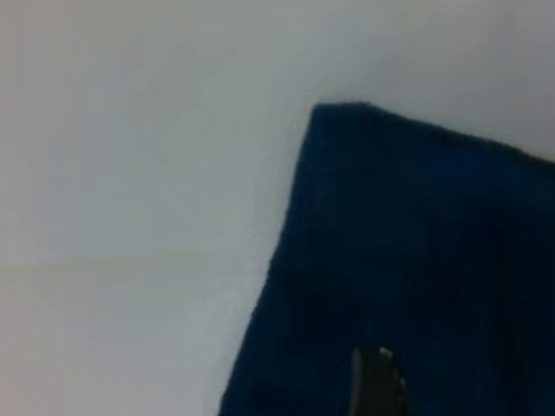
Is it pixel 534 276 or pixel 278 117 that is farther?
pixel 278 117

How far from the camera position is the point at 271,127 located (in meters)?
0.219

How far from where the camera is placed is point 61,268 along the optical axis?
0.214 meters

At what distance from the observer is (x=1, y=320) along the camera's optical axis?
212 millimetres

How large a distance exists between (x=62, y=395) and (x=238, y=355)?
0.193 feet

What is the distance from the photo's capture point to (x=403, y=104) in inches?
8.62

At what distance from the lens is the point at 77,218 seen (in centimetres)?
21.6

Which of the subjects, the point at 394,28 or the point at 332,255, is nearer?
the point at 332,255

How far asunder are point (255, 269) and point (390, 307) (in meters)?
0.045

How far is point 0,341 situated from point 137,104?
0.090m

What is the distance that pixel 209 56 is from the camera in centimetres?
22.2

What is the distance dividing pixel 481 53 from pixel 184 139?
10.4 cm

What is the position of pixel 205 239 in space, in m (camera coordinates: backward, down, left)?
(-0.215, 0.010, 0.024)

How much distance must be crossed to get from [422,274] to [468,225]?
0.021 meters

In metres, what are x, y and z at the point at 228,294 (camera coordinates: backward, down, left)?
(-0.212, 0.029, 0.016)

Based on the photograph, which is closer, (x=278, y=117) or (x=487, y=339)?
(x=487, y=339)

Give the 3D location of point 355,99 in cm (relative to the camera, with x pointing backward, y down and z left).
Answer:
(-21.9, -3.6, -2.6)

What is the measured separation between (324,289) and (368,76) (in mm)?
74

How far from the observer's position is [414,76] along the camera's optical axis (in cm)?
22.0

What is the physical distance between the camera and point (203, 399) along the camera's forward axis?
20.9 centimetres

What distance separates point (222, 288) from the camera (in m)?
0.213
